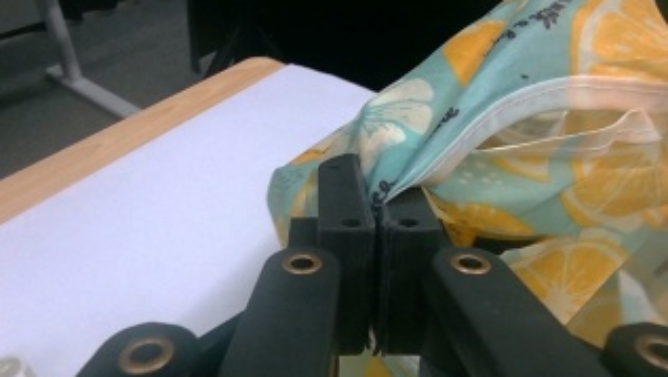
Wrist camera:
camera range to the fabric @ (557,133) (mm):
107
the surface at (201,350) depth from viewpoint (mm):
62
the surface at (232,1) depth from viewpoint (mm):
1412
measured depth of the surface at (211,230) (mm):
346
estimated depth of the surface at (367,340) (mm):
90
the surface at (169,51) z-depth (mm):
1960
